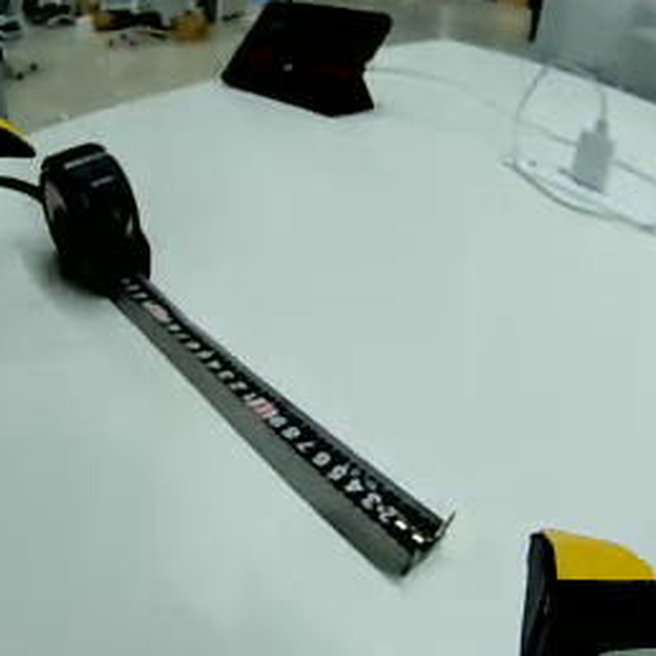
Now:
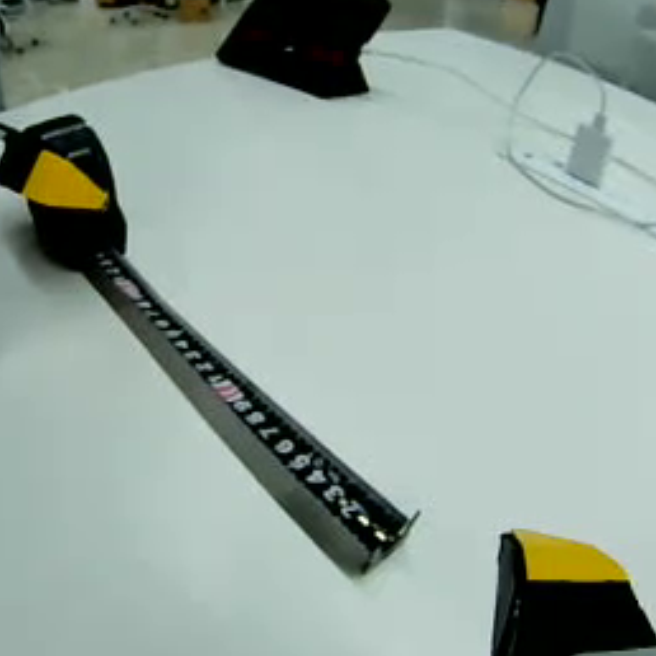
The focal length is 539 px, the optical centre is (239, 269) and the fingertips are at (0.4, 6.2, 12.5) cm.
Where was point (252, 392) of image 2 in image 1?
[287, 408]
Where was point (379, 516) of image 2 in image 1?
[416, 519]
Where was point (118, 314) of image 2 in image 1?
[147, 336]
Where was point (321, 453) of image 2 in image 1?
[357, 464]
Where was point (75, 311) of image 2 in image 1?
[102, 334]
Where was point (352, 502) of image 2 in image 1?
[389, 508]
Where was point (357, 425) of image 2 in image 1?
[388, 435]
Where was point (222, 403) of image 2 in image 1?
[258, 419]
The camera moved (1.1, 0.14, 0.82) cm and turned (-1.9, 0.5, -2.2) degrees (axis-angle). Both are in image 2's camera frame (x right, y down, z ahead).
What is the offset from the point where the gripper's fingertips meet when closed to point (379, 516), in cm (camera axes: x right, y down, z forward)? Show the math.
In image 1: (416, 519)
Lens distortion: too large to triangulate
Estimated depth ~ 18.4 cm
Right of the camera ~ 5.3 cm
Down from the camera ~ 9.4 cm
From the fingertips = (right, down, depth) - fingertips = (5.3, 9.4, 18.4) - (0.4, 6.2, 12.5) = (4.9, 3.2, 5.9) cm
Would closing now pinch that exact spot? no
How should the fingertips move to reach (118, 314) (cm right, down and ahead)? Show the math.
In image 1: (147, 336)
Lens distortion: small
Without the rotation = (147, 336) rotated by (1.9, -0.5, 2.2) degrees = (140, 314)
Shift in x = 140 - 118 = 22 px
Pixels from centre = 140 - 239 = -99 px
Depth = (focal length * move right - pixels from centre * move ahead) / shift = (539 * 1.1 - (-99) * 0.82) / 22 = (592.9 - (-81.18)) / 22 = 674.08 / 22 = 30.6 cm
Right of the camera = (x - centre x) * depth / focal length = (118 - 239) * 30.6 / 539 = -6.9 cm
Down from the camera = (y - centre y) * depth / focal length = (314 - 269) * 30.6 / 539 = 2.6 cm
From the fingertips = (right, down, depth) - fingertips = (-6.9, 2.6, 30.6) - (0.4, 6.2, 12.5) = (-7.3, -3.6, 18.1) cm
Would closing now pinch that exact spot? no
